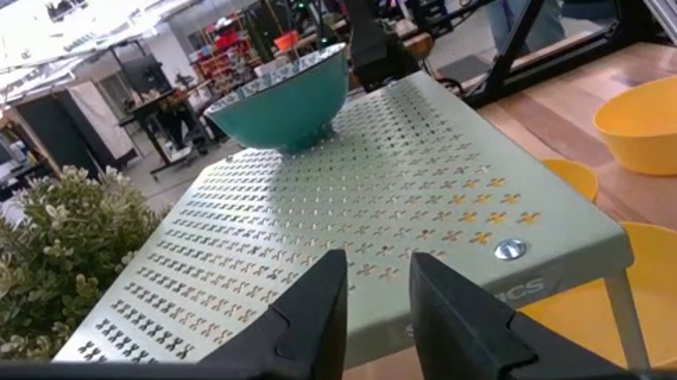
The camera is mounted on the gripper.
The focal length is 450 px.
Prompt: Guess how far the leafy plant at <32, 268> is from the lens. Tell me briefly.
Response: The leafy plant at <32, 268> is at a depth of 30.9cm.

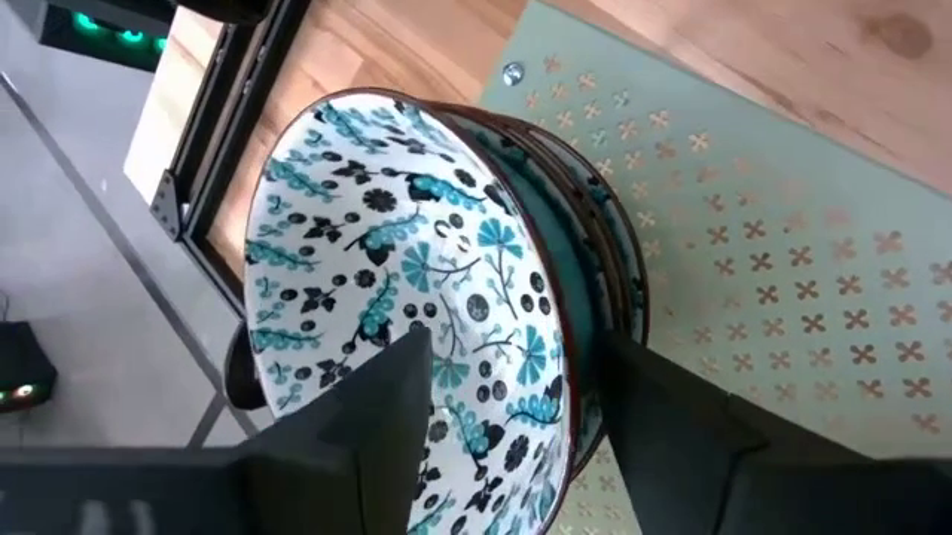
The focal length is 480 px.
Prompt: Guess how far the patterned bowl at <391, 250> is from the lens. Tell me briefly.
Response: The patterned bowl at <391, 250> is at a depth of 16.8cm.

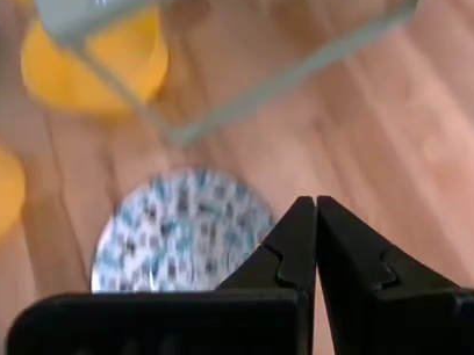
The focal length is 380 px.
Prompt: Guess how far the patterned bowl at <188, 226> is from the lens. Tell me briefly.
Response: The patterned bowl at <188, 226> is at a depth of 28.6cm.

